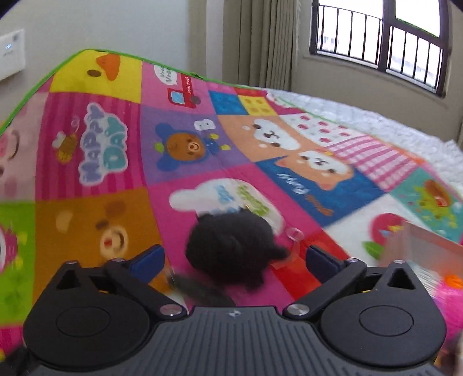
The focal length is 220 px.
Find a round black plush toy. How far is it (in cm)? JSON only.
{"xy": [232, 247], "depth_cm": 18.4}
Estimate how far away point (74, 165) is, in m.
0.283
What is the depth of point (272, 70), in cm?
167.5
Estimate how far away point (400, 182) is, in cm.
36.8
